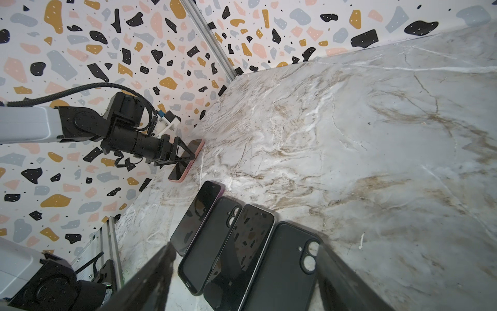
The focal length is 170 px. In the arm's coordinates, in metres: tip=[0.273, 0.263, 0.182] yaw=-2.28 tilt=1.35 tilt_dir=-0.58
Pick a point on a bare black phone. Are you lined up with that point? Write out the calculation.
Bare black phone: at (226, 285)
Spot straight below the gripper: (321, 308)
Error right in the image ≈ -0.125 m
Error up in the image ≈ 0.035 m
Image right, in the arm's axes = (cos(yaw), sin(yaw)) = (cos(-2.28), sin(-2.28)) = (-0.651, -0.759)
Image up, in the arm's axes = (-sin(yaw), cos(yaw)) = (0.759, -0.651)
Move = error right · image right + error up · image up = -0.125 · (-0.651, -0.759) + 0.035 · (0.759, -0.651) = (0.108, 0.072) m
Target = tip + move = (0.273, 0.263) + (0.108, 0.072) = (0.381, 0.335) m
Distance to move = √(0.108² + 0.072²) = 0.130 m
Lined up (within 0.02 m)? 0.130 ≥ 0.02, so no
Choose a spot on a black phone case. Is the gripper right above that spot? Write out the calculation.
Black phone case: at (282, 288)
Spot straight below the gripper: (321, 308)
Error right in the image ≈ -0.042 m
Error up in the image ≈ 0.022 m
Image right, in the arm's axes = (cos(yaw), sin(yaw)) = (cos(-2.28), sin(-2.28)) = (-0.651, -0.759)
Image up, in the arm's axes = (-sin(yaw), cos(yaw)) = (0.759, -0.651)
Move = error right · image right + error up · image up = -0.042 · (-0.651, -0.759) + 0.022 · (0.759, -0.651) = (0.044, 0.018) m
Target = tip + move = (0.273, 0.263) + (0.044, 0.018) = (0.317, 0.281) m
Distance to move = √(0.044² + 0.018²) = 0.048 m
Lined up (within 0.02 m)? 0.048 ≥ 0.02, so no
